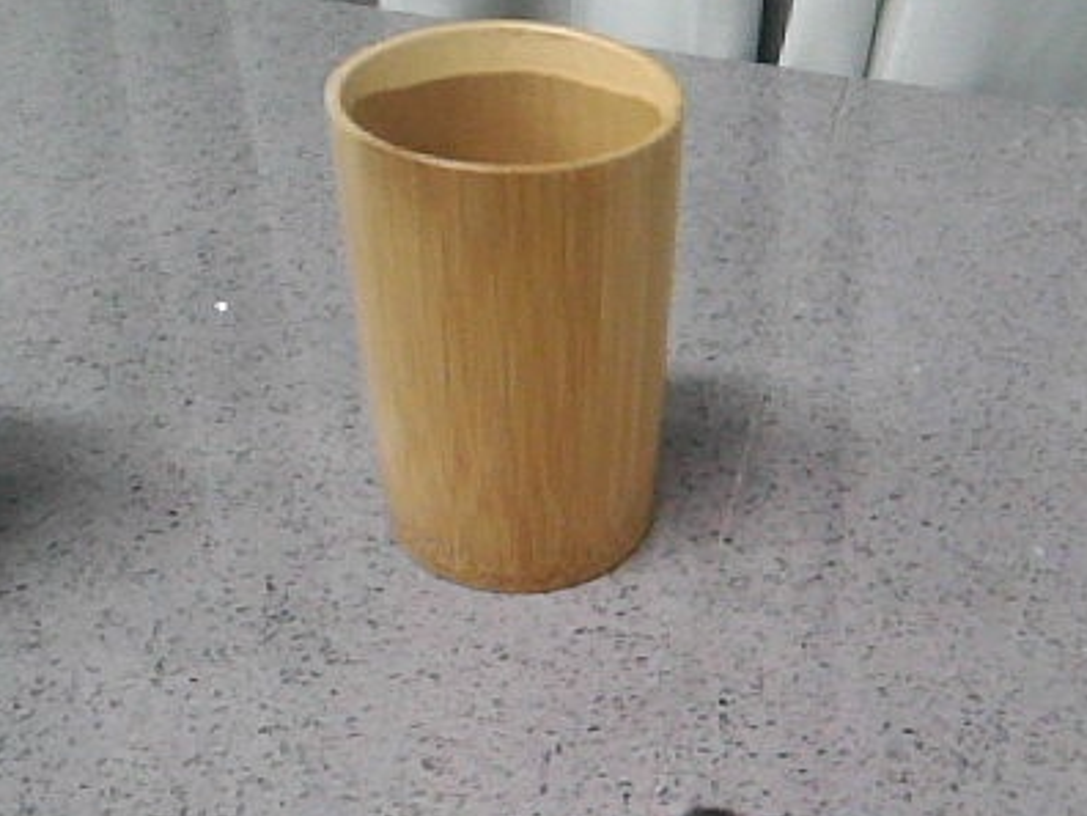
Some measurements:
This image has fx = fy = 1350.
Input: Quick one: is the bamboo holder under 2 inches wide?
Output: No.
Input: Please, the length of the bamboo holder?
Output: I'd put the bamboo holder at 5.8 inches.
